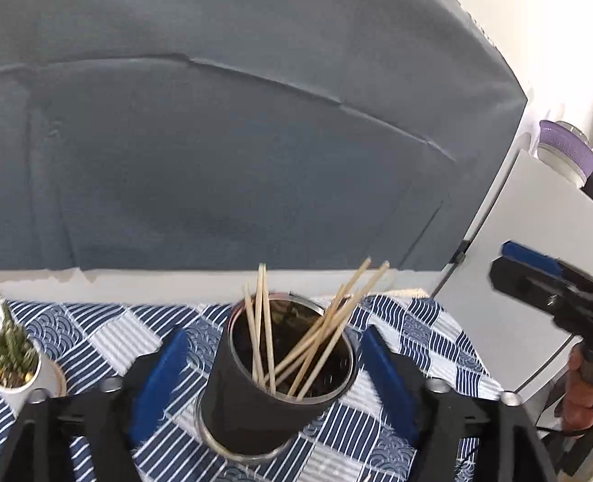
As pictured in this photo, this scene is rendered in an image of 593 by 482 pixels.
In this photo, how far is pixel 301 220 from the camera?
0.456 metres

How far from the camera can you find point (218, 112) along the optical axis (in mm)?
300

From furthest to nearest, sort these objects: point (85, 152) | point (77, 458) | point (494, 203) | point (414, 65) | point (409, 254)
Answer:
point (494, 203)
point (409, 254)
point (414, 65)
point (85, 152)
point (77, 458)

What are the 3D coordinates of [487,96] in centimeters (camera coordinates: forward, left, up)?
(45.1, -43.0, 32.4)

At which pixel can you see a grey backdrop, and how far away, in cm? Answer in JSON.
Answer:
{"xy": [205, 143], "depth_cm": 31.6}

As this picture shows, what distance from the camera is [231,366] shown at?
163 mm

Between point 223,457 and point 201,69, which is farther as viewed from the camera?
point 201,69

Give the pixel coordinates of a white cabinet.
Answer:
(521, 214)

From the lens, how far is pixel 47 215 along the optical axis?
0.864 feet

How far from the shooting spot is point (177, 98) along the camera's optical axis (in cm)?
26.9

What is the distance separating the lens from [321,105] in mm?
345

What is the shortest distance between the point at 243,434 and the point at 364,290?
156 mm

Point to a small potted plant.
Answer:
[12, 360]

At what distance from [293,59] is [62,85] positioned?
27.5cm

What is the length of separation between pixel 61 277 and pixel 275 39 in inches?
17.97

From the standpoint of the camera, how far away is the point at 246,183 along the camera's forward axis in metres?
0.374

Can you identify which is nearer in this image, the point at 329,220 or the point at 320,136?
the point at 320,136

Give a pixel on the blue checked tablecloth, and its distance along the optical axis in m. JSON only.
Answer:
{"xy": [364, 470], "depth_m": 0.251}

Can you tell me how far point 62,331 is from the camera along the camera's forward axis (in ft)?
0.813

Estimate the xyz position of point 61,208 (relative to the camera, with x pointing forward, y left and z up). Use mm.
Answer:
(270, 305, 49)

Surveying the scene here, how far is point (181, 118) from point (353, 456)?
1.501 ft
